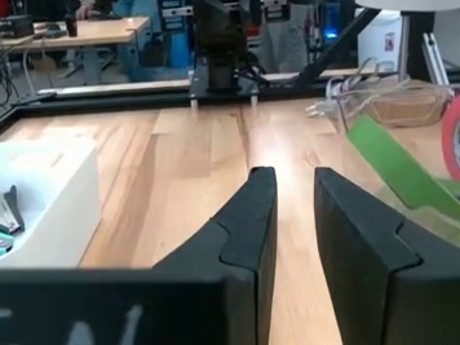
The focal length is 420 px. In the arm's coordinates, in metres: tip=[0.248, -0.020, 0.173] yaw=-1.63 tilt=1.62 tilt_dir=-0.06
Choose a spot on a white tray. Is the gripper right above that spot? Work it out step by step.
White tray: pixel (51, 168)
Spot straight below the gripper: below the image
Offset right in the image ≈ -0.234 m
Offset up in the image ≈ 0.300 m
Image right, in the arm's axes = (cos(yaw), sin(yaw)) = (cos(-1.63), sin(-1.63)) = (-0.059, -0.998)
Image up, in the arm's axes = (-sin(yaw), cos(yaw)) = (0.998, -0.059)
Move = offset right × image right + offset up × image up = -0.234 × (-0.059, -0.998) + 0.300 × (0.998, -0.059) = (0.313, 0.216) m
Goal = tip + move = (0.248, -0.020) + (0.313, 0.216) = (0.561, 0.196) m
Distance to move = √(0.313² + 0.216²) = 0.380 m
Lined up (within 0.02 m)? 0.380 ≥ 0.02, so no
